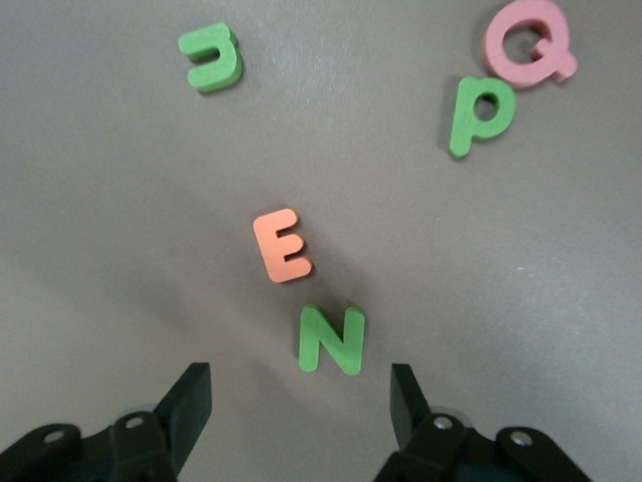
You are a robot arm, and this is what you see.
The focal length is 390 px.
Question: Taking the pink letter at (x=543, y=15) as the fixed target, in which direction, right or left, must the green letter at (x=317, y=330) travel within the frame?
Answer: right

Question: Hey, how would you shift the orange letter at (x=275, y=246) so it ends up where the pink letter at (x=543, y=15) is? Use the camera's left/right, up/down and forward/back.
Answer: right 4.4in / up 3.7in / back 0.9in

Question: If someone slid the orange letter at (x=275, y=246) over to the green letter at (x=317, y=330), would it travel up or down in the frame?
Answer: down

